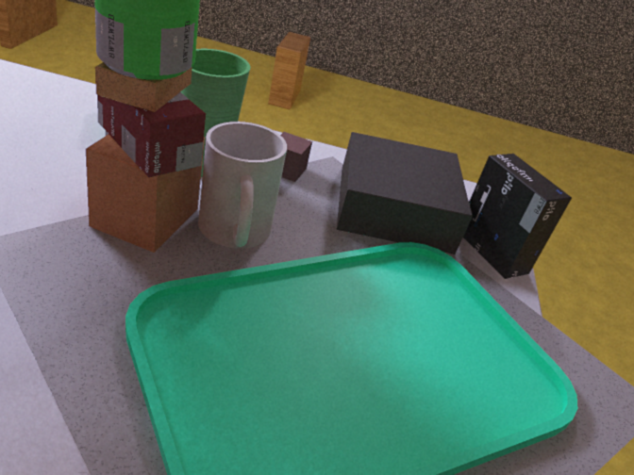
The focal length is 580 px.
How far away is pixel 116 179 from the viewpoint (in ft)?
1.471

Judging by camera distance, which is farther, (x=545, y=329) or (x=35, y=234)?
(x=545, y=329)

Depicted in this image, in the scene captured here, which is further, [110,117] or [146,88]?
[110,117]

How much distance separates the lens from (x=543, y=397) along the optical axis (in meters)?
0.437

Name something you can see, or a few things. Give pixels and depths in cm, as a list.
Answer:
- tray [341,368]: 41.8 cm
- mug [237,177]: 46.2 cm
- box [137,196]: 45.0 cm

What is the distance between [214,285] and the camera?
0.456 m

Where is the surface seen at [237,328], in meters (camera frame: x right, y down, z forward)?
(-0.059, 0.067, 0.427)

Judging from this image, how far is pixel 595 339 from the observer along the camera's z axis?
1916 millimetres

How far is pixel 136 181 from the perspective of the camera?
1.452ft

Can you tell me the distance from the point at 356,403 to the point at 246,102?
2561 mm

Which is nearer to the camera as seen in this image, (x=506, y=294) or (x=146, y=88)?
(x=146, y=88)

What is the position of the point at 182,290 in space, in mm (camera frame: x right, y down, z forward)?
(-104, 41, 444)

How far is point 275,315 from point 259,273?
4.3 centimetres

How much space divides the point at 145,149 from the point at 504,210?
1.053 feet

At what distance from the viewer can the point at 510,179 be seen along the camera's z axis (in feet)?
1.731

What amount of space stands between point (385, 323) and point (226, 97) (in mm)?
249

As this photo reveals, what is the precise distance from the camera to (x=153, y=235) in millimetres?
467

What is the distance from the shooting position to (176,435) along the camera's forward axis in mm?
348
